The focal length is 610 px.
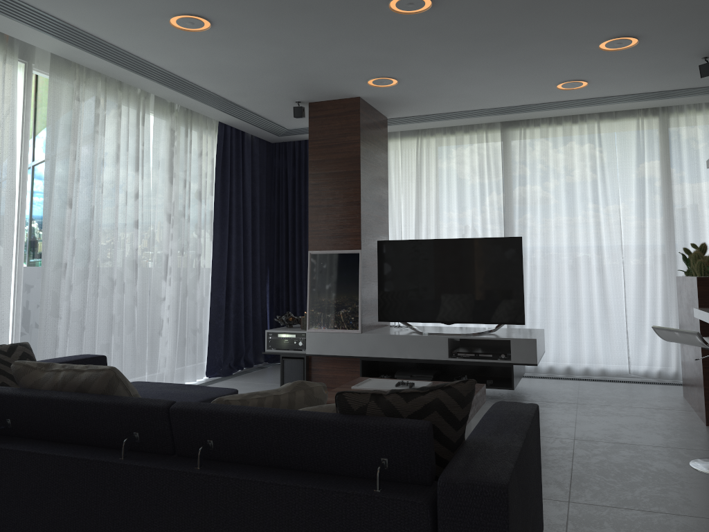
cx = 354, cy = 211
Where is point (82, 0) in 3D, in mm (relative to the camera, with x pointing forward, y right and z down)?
(3463, -1543, -1195)

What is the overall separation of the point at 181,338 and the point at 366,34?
3267 millimetres

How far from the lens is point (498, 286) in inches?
195

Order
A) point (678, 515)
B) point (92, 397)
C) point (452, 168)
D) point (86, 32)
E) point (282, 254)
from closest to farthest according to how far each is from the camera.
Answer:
point (92, 397) → point (678, 515) → point (86, 32) → point (452, 168) → point (282, 254)

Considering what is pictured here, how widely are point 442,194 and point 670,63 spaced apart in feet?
8.60

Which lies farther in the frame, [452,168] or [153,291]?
[452,168]

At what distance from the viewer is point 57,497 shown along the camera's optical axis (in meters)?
1.91

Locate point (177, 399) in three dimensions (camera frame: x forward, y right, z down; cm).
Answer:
(340, -98, 105)

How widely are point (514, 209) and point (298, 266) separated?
2465 mm

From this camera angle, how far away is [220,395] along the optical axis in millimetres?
3609

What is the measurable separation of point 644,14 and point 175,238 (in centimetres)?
414

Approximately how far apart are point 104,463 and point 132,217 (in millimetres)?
3413

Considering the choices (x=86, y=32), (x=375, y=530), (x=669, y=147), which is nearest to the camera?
(x=375, y=530)

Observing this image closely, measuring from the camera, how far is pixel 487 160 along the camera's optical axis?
640 cm

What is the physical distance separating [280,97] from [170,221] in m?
1.46

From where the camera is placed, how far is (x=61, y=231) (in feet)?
14.2

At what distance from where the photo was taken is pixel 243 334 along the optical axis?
6.45m

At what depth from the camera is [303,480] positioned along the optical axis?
1.67 metres

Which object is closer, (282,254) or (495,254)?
(495,254)

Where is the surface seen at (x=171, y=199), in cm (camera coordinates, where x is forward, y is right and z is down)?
(543, -163, -10)

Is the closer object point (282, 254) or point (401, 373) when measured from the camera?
point (401, 373)

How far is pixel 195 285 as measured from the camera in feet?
19.0

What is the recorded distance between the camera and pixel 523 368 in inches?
208
